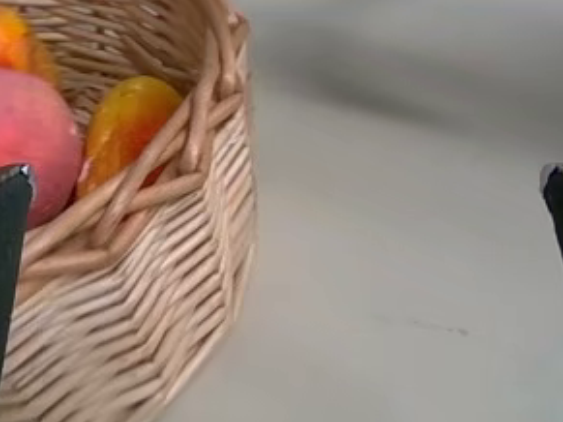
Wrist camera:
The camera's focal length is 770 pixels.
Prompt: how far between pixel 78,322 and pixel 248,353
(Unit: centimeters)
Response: Around 9.2 centimeters.

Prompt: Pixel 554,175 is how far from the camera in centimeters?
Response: Maybe 10.4 centimeters.

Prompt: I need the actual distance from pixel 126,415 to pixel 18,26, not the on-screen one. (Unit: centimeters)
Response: Somewhere around 15.3 centimeters.

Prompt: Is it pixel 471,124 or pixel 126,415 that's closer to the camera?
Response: Pixel 126,415 is the nearer one.

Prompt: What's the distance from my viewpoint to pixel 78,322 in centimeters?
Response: 19.0 centimeters.

